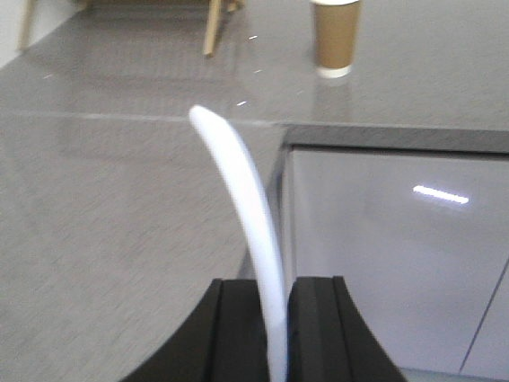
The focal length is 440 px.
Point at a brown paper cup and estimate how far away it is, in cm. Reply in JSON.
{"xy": [337, 37], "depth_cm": 76.7}
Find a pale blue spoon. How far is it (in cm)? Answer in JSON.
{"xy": [250, 202], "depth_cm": 10.3}
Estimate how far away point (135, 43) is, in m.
1.020
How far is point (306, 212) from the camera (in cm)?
84.4
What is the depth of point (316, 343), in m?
0.089
